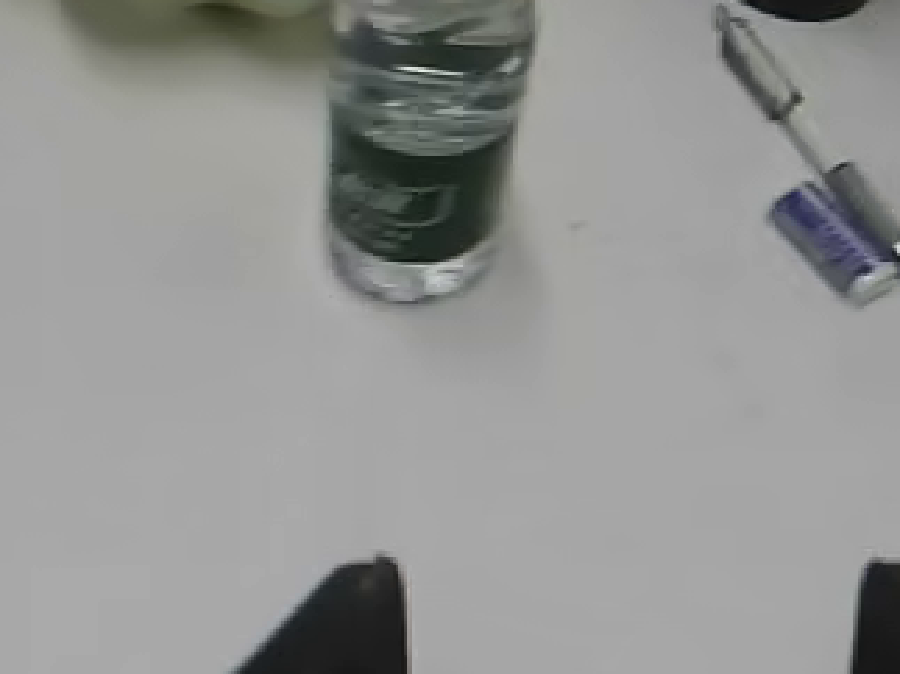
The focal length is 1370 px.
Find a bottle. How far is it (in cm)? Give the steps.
Location: (438, 1)
Endpoints: (336, 33), (531, 47)
Apparent size = √((531 - 336)² + (47 - 33)²) = 196 px
True size ≈ 5.3 cm
Depth = focal length × true size / apparent size = 1370 × 5.3 / 196 = 37.0 cm
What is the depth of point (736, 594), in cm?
41.1
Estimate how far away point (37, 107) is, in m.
0.48
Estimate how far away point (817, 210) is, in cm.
49.6
